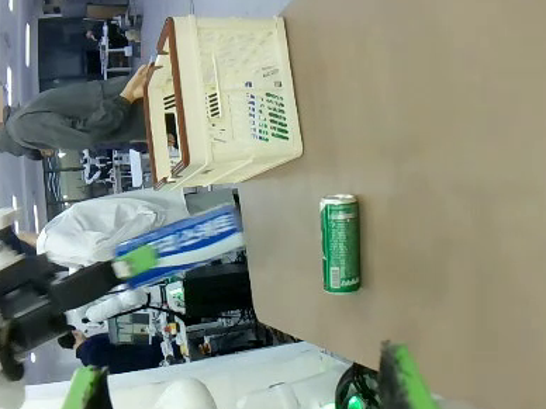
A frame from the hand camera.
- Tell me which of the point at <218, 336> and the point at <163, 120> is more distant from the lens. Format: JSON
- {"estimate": "point at <218, 336>"}
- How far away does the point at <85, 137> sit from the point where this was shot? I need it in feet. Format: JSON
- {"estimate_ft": 6.2}
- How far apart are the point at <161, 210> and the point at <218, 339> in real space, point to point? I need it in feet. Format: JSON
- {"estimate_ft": 6.4}
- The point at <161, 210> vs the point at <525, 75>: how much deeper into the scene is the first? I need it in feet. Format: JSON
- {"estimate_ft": 5.1}
